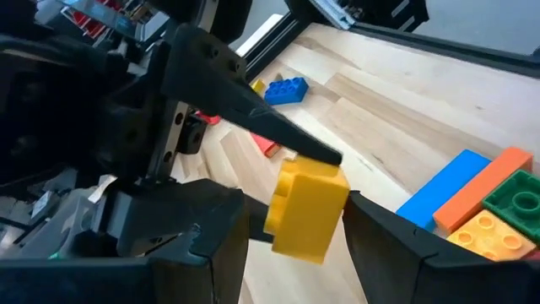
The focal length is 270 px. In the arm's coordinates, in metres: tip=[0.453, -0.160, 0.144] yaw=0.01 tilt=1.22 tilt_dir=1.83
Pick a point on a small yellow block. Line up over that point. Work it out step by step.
Small yellow block: at (312, 189)
Spot straight below the gripper: (297, 202)
Offset right in the picture ≈ 0.013 m
Offset up in the picture ≈ -0.007 m, ignoring height (the point only appears above the landing spot because of the viewpoint)
Picture right, in the arm's axes = (cos(yaw), sin(yaw)) = (cos(0.01), sin(0.01)) = (1.000, 0.010)
Picture up, in the arm's axes = (-sin(yaw), cos(yaw)) = (-0.010, 1.000)
Move = offset right * picture right + offset up * picture up = 0.013 * (1.000, 0.010) + (-0.007) * (-0.010, 1.000) = (0.013, -0.007) m
Target = tip + move = (0.453, -0.160) + (0.013, -0.007) = (0.466, -0.167) m
Distance to move = sqrt(0.013^2 + (-0.007)^2) = 0.015 m
Lined up already (within 0.02 m)? 0.015 < 0.02, so yes
